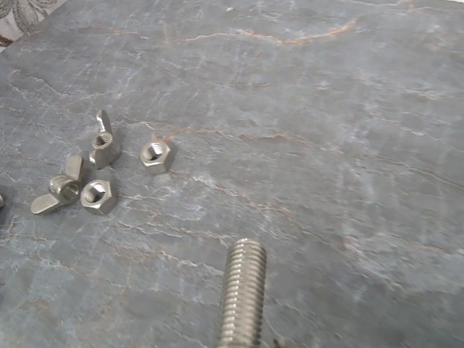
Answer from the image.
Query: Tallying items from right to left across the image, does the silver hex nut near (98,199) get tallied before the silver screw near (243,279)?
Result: no
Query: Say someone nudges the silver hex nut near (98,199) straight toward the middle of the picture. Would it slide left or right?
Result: right
